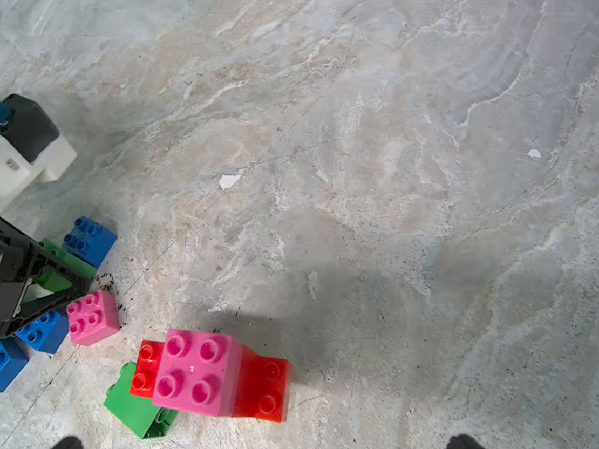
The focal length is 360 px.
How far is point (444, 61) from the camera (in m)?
0.339
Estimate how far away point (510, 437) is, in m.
0.223
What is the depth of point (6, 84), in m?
0.473
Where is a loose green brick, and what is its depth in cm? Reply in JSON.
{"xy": [135, 407], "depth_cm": 24.4}
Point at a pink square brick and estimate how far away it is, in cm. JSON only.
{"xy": [197, 371], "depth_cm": 16.0}
